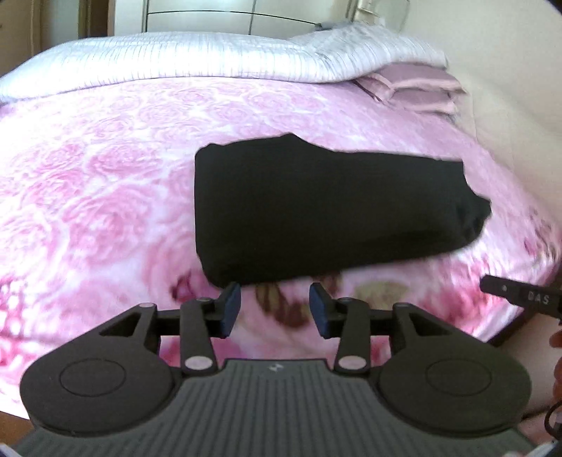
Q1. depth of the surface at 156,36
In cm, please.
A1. 78.8

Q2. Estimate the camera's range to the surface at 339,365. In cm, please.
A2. 6.1

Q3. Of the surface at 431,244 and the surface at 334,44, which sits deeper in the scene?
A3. surface at 334,44

